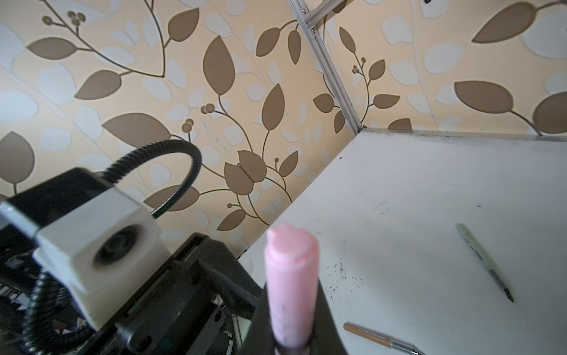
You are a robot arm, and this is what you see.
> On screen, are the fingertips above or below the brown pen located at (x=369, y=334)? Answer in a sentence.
The fingertips appear above the brown pen located at (x=369, y=334) in the frame.
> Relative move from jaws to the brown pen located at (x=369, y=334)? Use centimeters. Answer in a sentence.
I'd say 13.3 cm to the right, 28.1 cm down and 12.2 cm forward.
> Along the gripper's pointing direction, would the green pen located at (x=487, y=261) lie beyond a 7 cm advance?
Yes.
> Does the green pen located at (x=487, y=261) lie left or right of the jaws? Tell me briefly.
It's right for the green pen located at (x=487, y=261).
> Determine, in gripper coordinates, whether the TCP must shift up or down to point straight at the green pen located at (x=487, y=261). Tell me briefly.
The gripper should go down.
